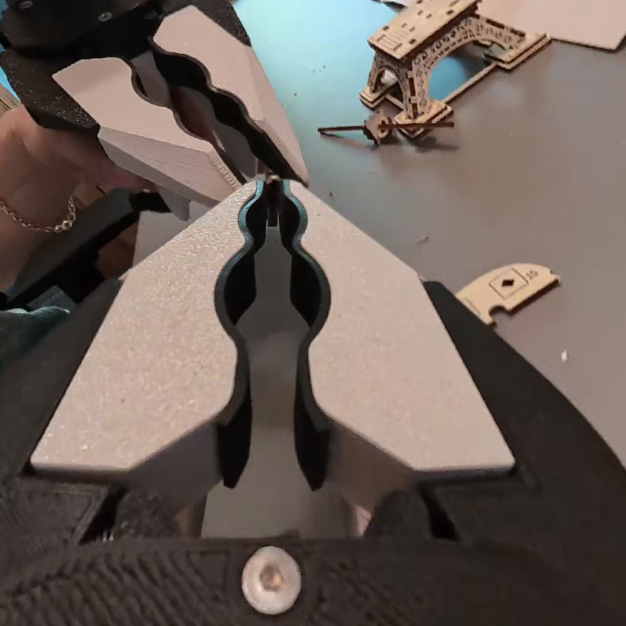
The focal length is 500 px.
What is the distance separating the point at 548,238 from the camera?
0.184 metres

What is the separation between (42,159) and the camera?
0.226 meters

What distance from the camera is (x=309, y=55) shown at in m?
0.428

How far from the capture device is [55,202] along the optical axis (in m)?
0.285

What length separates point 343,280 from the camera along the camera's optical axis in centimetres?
9.6

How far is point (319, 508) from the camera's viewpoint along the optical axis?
0.175 meters

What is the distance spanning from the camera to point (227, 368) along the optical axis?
79mm

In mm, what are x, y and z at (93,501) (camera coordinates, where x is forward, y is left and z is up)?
(62, 26, -22)

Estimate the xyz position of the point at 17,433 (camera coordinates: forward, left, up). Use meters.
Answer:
(0.068, 0.040, -0.015)

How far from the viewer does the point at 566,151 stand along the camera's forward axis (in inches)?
7.97

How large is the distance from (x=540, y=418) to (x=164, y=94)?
0.656 feet

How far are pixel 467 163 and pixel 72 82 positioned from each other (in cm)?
17.2

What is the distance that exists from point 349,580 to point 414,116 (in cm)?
24.9

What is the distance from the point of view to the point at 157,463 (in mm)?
67

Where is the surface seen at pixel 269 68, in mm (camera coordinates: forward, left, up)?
(470, 45, 248)
